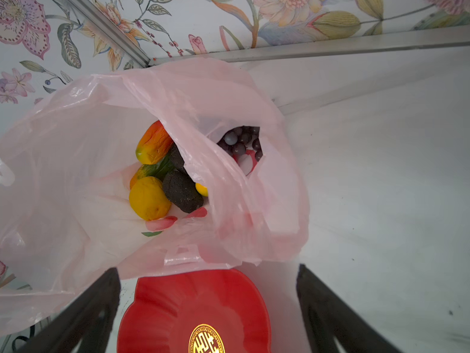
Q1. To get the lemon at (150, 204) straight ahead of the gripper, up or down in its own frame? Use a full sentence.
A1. To aim directly at the lemon at (150, 204), the end effector must shift, in its own frame, down.

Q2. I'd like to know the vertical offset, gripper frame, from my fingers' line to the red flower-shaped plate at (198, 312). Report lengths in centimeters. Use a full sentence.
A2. The TCP, moving up or down in the tool frame to center on the red flower-shaped plate, needs to go 22.1 centimeters down.

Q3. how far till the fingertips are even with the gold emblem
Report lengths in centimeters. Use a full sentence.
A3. Looking down the gripper's axis, the fingertips are behind the gold emblem by 8.3 centimeters.

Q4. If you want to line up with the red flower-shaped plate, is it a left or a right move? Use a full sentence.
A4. Relative to my fingers, the red flower-shaped plate is on my left.

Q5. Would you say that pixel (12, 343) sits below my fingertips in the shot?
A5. Yes.

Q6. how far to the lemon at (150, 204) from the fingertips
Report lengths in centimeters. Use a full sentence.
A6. The distance from the fingertips to the lemon at (150, 204) is 27.9 centimeters.

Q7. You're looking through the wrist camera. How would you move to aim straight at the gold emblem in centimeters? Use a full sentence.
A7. The sideways and vertical offset from the gripper's axis to the gold emblem is 0.2 centimeters left and 23.6 centimeters down.

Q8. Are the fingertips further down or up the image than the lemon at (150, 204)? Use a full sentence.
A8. In the image, the fingertips appear further down.

